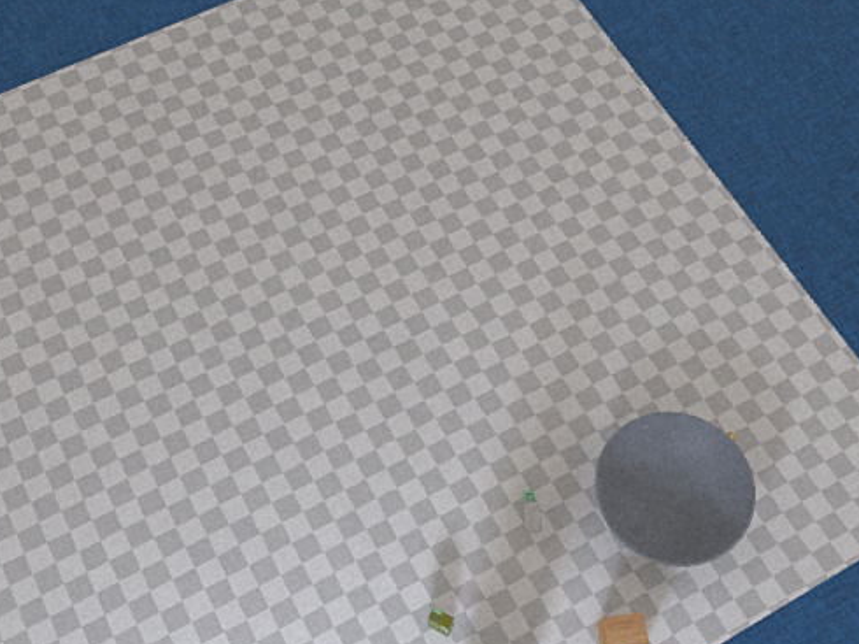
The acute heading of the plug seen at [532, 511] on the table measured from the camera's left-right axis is 83°.
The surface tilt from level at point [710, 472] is 40°.
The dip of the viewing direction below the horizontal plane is 63°.
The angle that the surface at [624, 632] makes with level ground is 0°.
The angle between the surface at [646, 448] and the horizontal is 41°.
